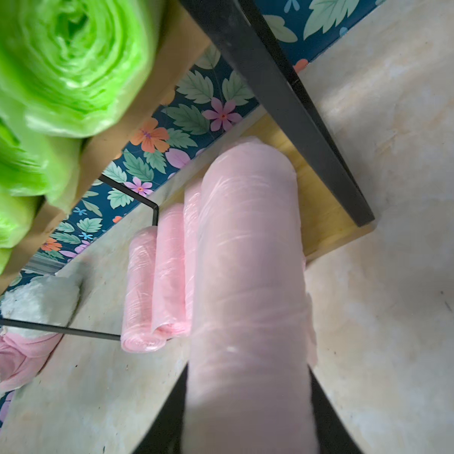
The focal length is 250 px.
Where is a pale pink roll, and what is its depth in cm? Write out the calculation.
Location: (138, 341)
Opposite edges: (134, 235), (143, 352)
Apparent size = √((143 - 134)² + (352 - 235)²) = 117 px
Real size ≈ 13.2 cm
Depth = focal length × real size / apparent size = 250 × 13.2 / 117 = 28.2 cm
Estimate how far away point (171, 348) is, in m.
0.293
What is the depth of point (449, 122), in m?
0.188
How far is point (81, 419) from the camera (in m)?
0.358
